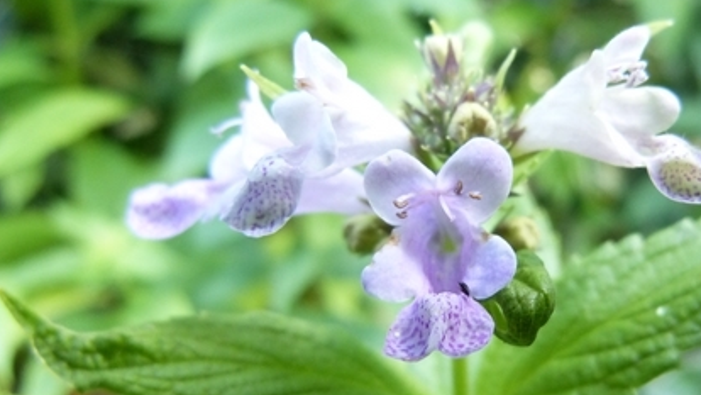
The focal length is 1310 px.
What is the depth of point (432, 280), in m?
0.178
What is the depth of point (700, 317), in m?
0.190
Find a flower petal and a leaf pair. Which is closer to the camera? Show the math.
Flower petal: pixel (439, 328), depth ≈ 16.8 cm
Leaf pair: pixel (515, 382), depth ≈ 20.3 cm
Depths: 16.8 < 20.3
Answer: flower petal
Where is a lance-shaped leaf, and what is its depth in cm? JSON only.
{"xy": [251, 377], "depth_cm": 19.0}
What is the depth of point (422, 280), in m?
0.177
